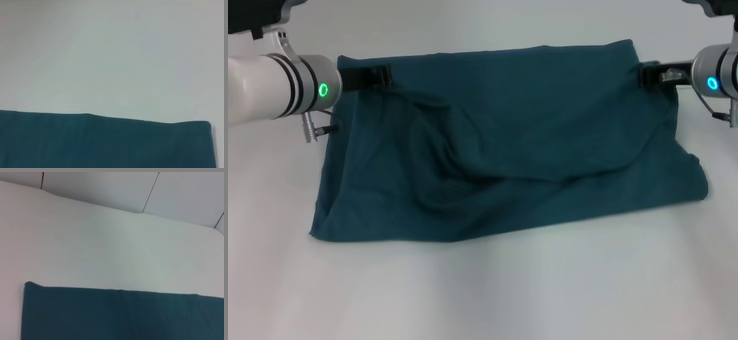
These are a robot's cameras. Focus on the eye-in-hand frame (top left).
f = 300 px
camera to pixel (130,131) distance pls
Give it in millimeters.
392 millimeters

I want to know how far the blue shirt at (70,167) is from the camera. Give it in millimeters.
346 millimeters

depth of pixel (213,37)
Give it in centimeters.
60.5 centimeters

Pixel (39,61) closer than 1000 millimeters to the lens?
Yes

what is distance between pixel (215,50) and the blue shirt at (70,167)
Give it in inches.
14.0 inches

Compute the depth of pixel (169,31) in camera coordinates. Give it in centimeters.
63.2 centimeters

